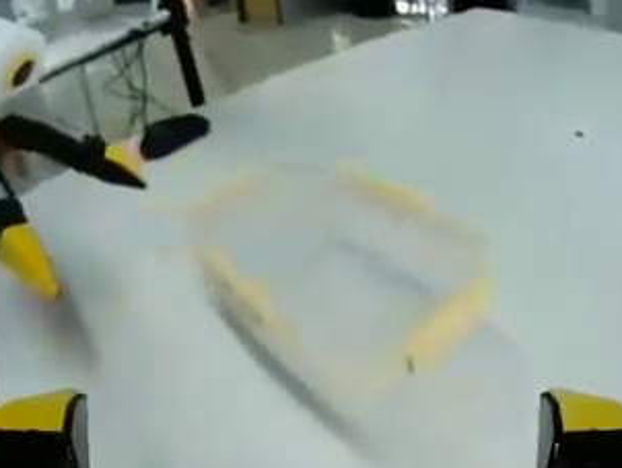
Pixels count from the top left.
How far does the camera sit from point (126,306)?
From the lens, point (126,306) is about 32.3 cm away.
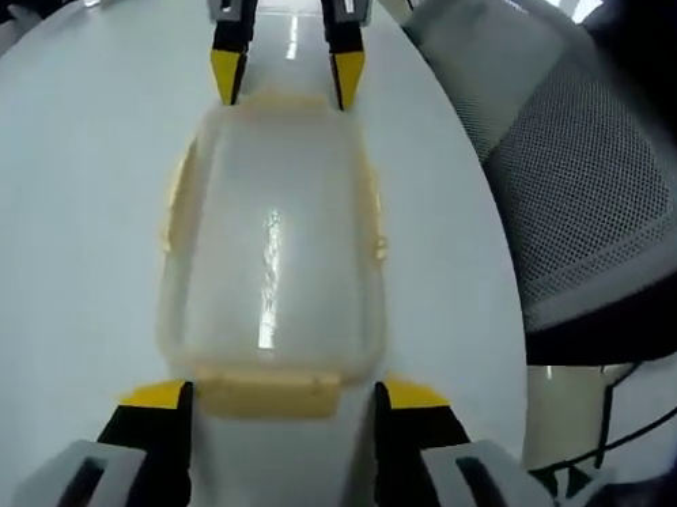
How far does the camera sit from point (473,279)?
From the lens, point (473,279) is about 16.6 cm away.
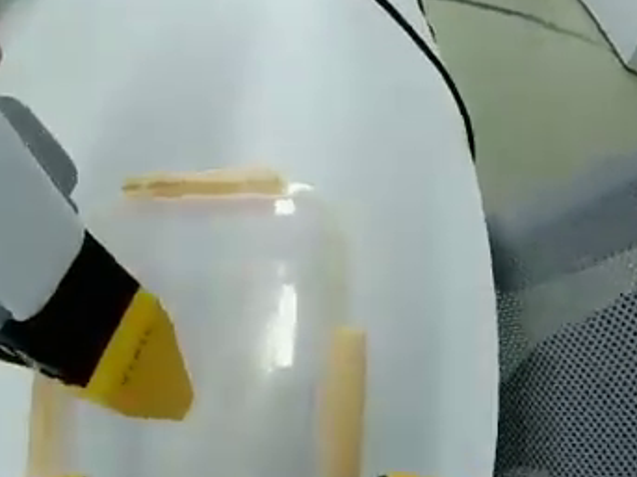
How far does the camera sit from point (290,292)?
From the lens, point (290,292) is about 20.6 cm away.
